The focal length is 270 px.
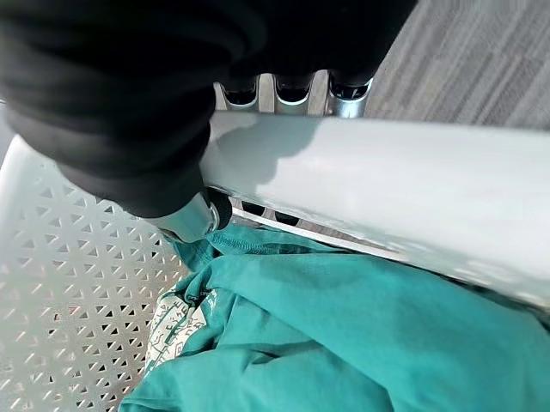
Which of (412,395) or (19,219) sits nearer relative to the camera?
(412,395)

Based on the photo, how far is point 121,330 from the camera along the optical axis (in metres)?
0.21

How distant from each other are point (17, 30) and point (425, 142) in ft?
0.25

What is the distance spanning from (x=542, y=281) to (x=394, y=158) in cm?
4.4

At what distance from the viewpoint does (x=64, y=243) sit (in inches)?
6.73

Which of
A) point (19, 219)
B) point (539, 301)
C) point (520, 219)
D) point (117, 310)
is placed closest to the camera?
point (520, 219)

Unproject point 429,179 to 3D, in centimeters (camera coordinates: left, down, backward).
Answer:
(-3.9, -0.9, -6.3)

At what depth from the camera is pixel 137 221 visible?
203mm

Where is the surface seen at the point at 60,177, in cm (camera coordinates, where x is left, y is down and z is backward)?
(11.5, -2.4, -15.6)

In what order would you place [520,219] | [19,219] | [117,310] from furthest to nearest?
[117,310] → [19,219] → [520,219]

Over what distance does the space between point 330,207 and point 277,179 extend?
1.8 centimetres

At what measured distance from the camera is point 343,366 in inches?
3.83

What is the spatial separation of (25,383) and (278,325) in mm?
182

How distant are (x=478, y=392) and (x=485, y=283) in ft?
0.10

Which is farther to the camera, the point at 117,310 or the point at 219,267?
the point at 117,310

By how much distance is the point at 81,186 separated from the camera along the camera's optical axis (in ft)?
0.21

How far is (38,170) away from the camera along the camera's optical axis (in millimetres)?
148

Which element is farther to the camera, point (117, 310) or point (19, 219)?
point (117, 310)

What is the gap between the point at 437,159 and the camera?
62 millimetres

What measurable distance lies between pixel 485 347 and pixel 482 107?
714 mm

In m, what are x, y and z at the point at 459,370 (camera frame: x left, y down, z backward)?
(-0.059, 0.045, -0.079)

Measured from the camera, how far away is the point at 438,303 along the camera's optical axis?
0.09 meters

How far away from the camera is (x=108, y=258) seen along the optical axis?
0.20 metres
